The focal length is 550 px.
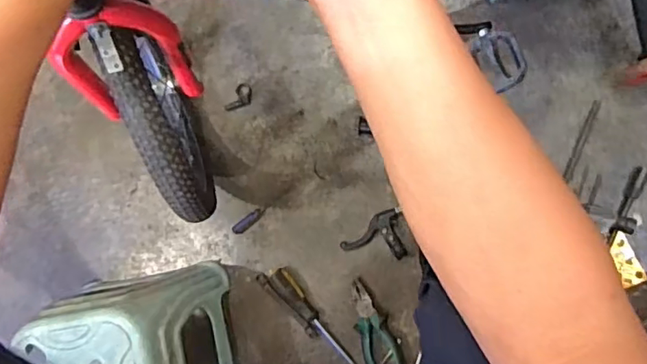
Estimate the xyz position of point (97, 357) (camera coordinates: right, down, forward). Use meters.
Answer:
(-0.298, 0.234, 0.746)

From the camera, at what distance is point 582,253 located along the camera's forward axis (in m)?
0.28

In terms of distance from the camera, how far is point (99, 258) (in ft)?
3.29

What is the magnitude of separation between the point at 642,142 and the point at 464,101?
0.68 meters

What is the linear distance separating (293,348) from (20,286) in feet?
1.69

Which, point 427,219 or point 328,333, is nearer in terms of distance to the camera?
point 427,219

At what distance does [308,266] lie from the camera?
3.020ft

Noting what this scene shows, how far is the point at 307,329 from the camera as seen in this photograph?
900 mm

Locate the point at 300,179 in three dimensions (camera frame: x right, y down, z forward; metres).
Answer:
(-0.037, -0.004, 0.929)

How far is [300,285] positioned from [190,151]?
283 mm

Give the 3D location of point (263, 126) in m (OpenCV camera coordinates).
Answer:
(-0.102, -0.095, 0.956)

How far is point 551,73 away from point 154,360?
2.392 ft

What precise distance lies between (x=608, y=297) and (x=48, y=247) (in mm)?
992

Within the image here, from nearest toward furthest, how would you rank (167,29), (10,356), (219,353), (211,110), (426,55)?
(426,55) < (167,29) < (10,356) < (219,353) < (211,110)

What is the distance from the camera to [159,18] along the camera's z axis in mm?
624

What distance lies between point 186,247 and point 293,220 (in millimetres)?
191

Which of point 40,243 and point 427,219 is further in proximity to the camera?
point 40,243

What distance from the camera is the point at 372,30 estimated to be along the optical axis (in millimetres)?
276

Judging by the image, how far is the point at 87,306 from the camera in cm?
77.9

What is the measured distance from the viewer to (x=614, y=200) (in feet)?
2.68

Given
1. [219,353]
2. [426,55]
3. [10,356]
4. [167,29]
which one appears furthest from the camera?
[219,353]

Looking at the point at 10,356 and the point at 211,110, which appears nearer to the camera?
the point at 10,356

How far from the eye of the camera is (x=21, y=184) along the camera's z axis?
3.500 feet
